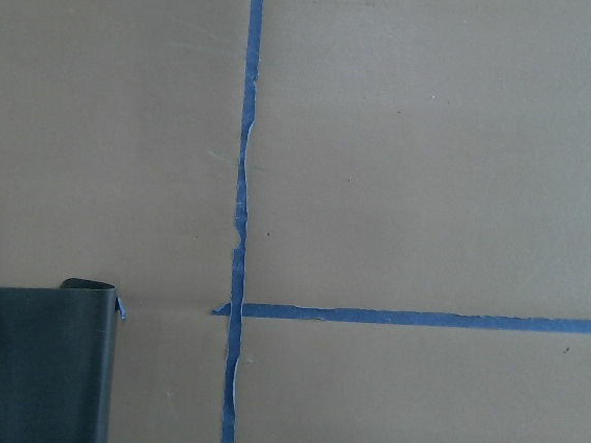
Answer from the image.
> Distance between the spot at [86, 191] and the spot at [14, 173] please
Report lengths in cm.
6.0 cm.
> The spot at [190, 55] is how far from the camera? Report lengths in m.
0.380 m.
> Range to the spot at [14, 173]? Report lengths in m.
0.373 m.
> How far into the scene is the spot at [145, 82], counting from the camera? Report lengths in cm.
37.8 cm.
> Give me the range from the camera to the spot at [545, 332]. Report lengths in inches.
14.2 in.
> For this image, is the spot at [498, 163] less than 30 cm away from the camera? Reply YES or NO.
NO.
